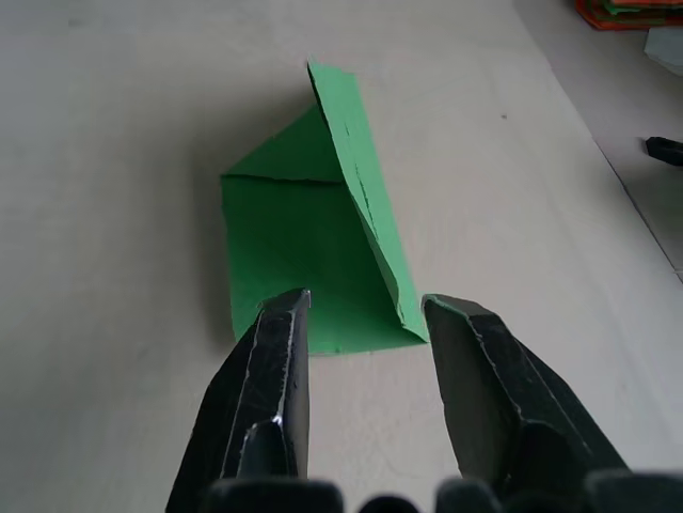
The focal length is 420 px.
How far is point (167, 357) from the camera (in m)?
0.125
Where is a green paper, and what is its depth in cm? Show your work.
Position in the image: (306, 207)
Edge pixels: (228, 240), (388, 196)
Size in pixels = sqrt((388 - 228)**2 + (240 - 196)**2) = 166 px
Actual size ~ 6.5 cm
Distance = focal length * actual size / size in pixels = 420 * 6.5 / 166 = 16.4 cm
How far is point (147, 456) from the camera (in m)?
0.112
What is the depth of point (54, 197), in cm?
13.8
